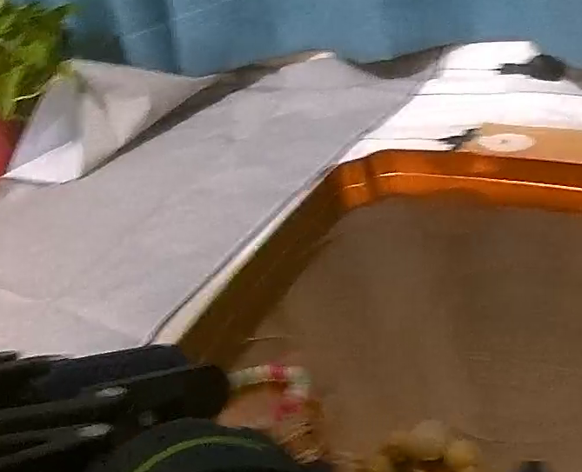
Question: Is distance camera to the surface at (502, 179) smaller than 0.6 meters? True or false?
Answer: true

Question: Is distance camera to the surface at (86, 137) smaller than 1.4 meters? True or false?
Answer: true

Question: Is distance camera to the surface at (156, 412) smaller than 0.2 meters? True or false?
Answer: true

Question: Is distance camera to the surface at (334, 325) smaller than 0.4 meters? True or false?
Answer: true

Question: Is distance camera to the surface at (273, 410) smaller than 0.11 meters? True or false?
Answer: false

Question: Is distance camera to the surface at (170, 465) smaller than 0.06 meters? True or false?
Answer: false

